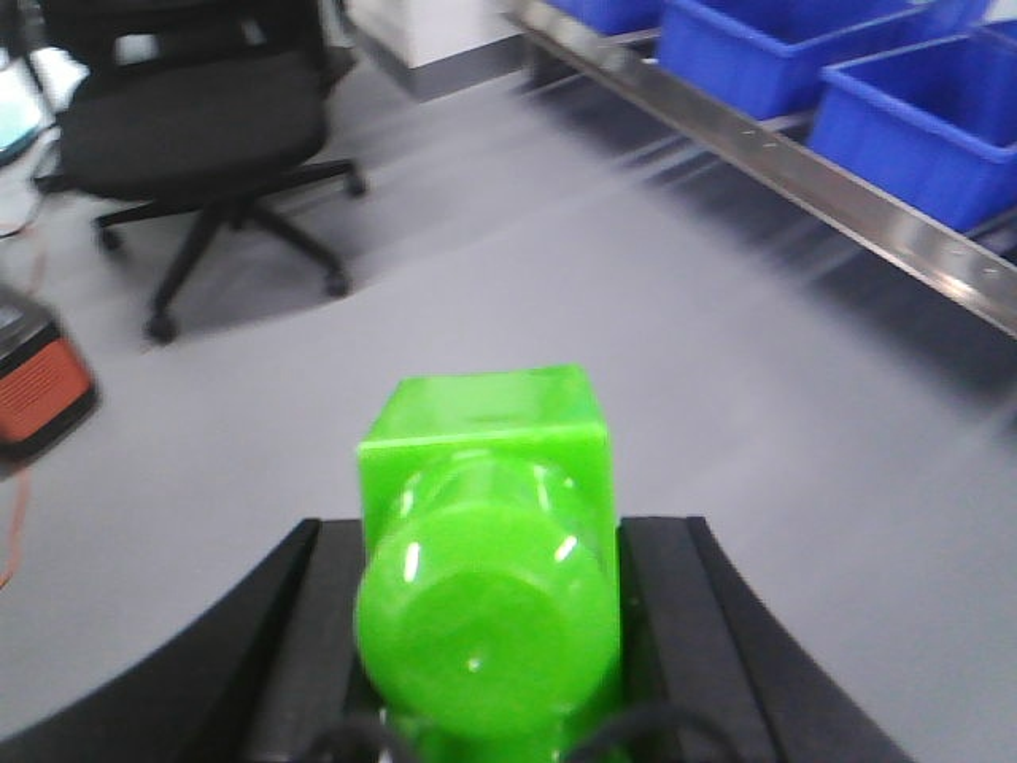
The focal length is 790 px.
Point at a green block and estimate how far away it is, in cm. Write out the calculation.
Location: (488, 620)
Opposite edges: (369, 564), (617, 564)
Apparent size = 617 - 369 = 248 px
True size: about 3.0 cm
Distance = focal length * true size / apparent size = 790 * 3.0 / 248 = 9.6 cm
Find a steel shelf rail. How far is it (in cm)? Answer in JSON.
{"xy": [919, 245], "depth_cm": 130.6}
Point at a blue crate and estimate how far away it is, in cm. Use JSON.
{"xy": [757, 54], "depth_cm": 149.3}
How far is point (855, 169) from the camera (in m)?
1.415
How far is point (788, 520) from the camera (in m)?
1.347
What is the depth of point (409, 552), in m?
0.091
